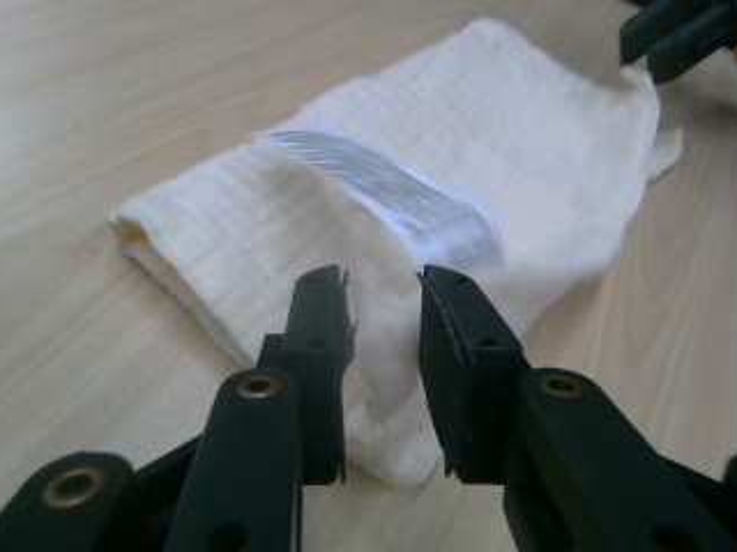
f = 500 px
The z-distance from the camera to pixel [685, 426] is 18.0 centimeters.
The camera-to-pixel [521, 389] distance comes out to 7.2 centimeters.
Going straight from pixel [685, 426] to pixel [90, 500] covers 19.1 centimeters.
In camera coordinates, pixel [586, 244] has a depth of 21.3 centimeters.
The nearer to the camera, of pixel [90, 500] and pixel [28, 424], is pixel [90, 500].
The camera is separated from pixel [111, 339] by 13.9 centimeters.
